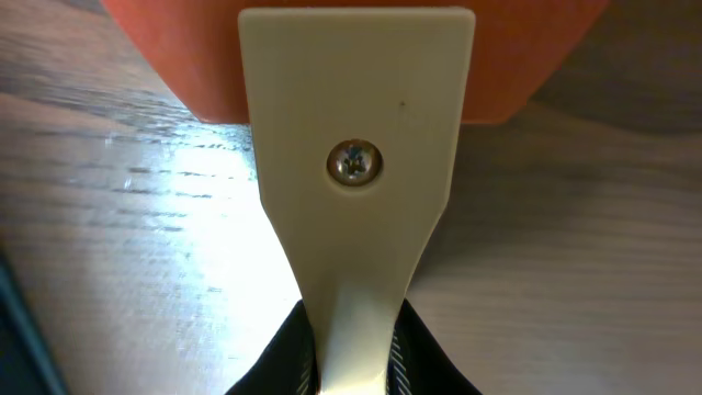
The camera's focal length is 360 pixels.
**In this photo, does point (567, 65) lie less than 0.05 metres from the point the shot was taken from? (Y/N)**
N.

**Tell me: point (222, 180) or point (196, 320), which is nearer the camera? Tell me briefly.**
point (222, 180)

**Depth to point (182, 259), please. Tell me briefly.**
Roughly 0.097 metres.

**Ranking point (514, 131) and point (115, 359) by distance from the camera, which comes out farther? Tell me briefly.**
Point (115, 359) is the more distant one.

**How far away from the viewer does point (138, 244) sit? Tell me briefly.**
I'd say 0.093 metres.

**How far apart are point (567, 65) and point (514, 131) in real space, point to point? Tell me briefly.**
That's roughly 0.016 metres.

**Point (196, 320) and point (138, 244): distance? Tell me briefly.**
roughly 0.031 metres

